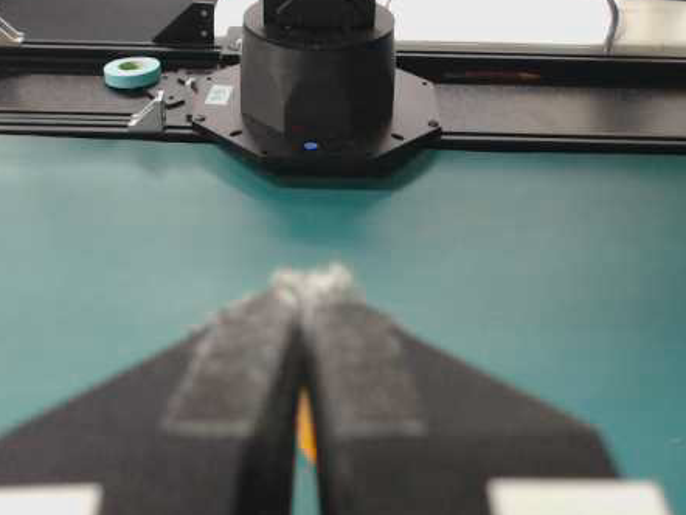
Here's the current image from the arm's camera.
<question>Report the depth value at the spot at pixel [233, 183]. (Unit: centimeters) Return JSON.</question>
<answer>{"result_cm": 77.9}</answer>
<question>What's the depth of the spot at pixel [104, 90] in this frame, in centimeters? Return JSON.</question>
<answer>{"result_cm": 91.2}</answer>
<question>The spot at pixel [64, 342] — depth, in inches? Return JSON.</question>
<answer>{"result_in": 23.6}</answer>
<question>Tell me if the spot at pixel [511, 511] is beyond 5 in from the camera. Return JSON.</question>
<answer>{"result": false}</answer>
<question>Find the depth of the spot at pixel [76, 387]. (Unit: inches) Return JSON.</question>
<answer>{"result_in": 22.3}</answer>
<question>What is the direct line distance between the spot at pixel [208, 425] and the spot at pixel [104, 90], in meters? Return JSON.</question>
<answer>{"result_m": 0.862}</answer>
